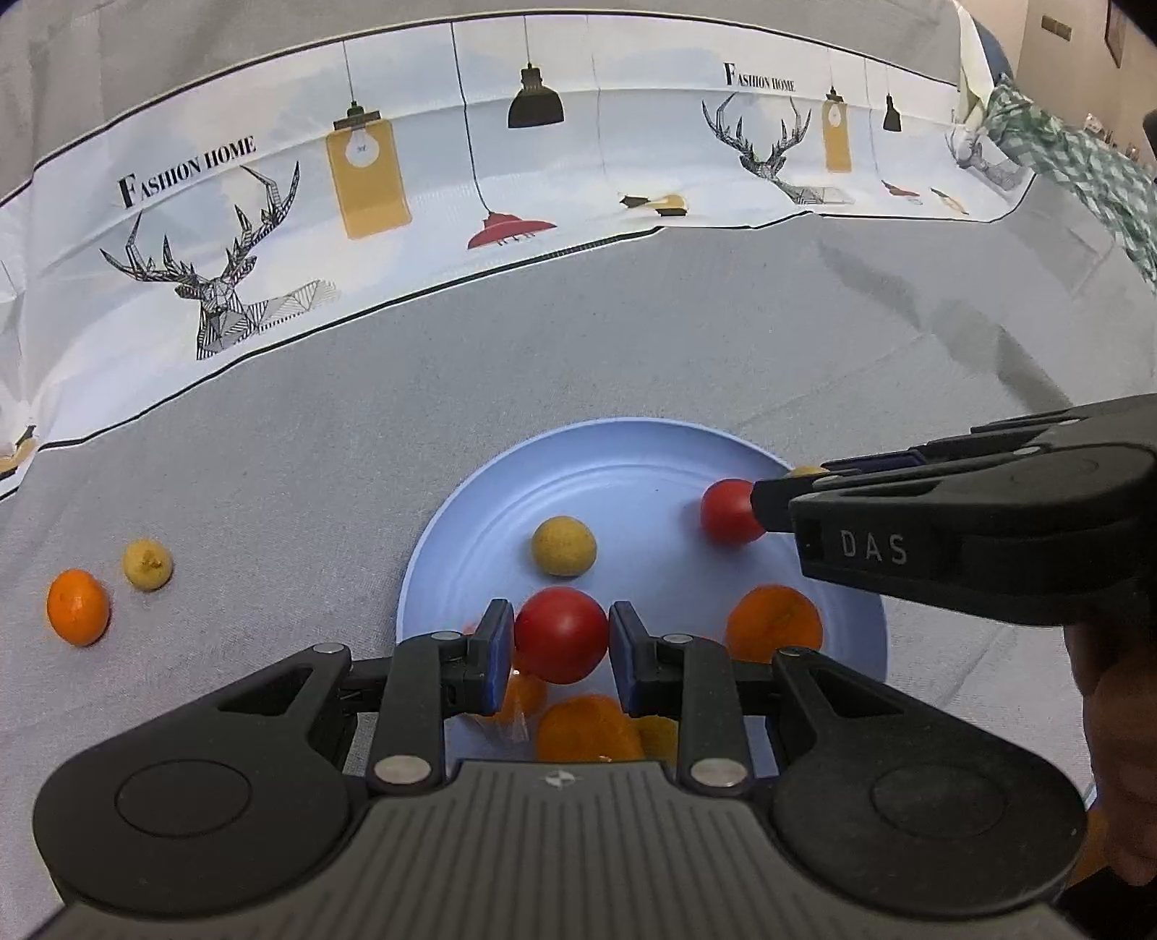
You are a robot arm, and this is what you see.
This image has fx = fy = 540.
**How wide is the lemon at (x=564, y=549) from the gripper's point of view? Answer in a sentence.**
My estimate is 27 mm.

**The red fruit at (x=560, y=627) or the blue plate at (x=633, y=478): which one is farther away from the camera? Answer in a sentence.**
The blue plate is further away.

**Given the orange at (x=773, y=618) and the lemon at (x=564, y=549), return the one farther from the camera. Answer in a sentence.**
The lemon is deeper.

